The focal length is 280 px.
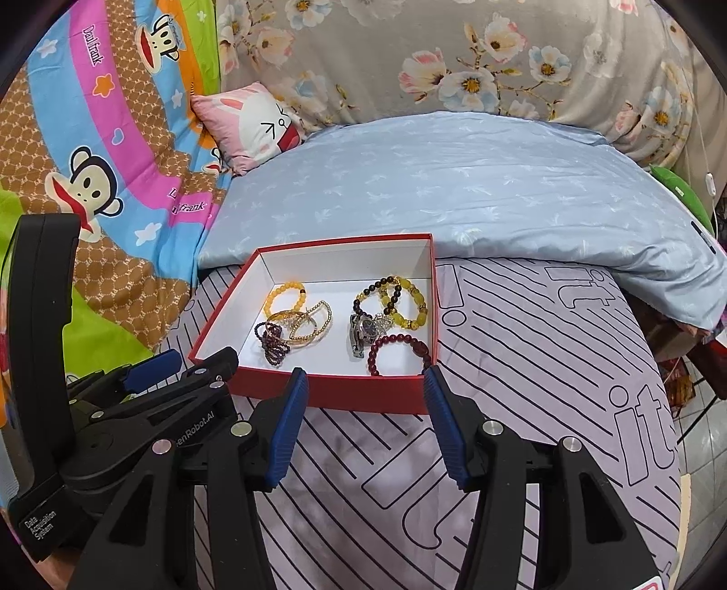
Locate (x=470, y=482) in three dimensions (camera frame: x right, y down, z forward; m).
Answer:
(0.029, 0.048, 0.062)

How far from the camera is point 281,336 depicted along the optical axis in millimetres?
319

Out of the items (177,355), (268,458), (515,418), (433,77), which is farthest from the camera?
(433,77)

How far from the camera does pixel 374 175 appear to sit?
0.544 m

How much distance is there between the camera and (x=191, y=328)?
0.364 m

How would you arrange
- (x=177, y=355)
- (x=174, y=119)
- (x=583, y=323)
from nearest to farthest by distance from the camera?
(x=177, y=355)
(x=583, y=323)
(x=174, y=119)

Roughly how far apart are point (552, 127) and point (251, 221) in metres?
1.062

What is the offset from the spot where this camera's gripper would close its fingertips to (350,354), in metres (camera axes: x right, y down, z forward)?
(-0.016, 0.014, 0.159)

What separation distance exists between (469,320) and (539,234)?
0.560 feet

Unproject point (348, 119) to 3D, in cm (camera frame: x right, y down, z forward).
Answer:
(-6.6, -73.1, 93.3)

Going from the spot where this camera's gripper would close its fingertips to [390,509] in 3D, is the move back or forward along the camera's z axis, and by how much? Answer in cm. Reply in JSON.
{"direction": "forward", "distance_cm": 4.6}

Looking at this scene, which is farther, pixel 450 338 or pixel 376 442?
pixel 450 338

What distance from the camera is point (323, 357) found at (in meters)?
0.291

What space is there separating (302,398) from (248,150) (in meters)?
0.918

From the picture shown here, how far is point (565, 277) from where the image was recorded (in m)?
0.303

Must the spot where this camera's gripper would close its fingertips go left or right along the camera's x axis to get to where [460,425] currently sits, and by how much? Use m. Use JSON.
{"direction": "right", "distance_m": 0.029}

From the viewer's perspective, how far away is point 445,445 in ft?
0.272

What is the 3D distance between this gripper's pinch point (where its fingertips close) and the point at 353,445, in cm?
12.3

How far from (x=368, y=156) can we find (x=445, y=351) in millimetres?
575

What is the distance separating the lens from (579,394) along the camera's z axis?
19.8cm

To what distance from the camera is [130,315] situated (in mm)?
367

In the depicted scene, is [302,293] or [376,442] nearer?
[376,442]

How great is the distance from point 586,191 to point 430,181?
0.340m

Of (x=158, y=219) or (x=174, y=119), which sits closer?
(x=158, y=219)

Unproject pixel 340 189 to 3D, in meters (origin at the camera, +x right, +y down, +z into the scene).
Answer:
(-0.047, -0.224, 0.513)

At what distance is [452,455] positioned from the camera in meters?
0.075

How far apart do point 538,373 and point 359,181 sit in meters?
0.470
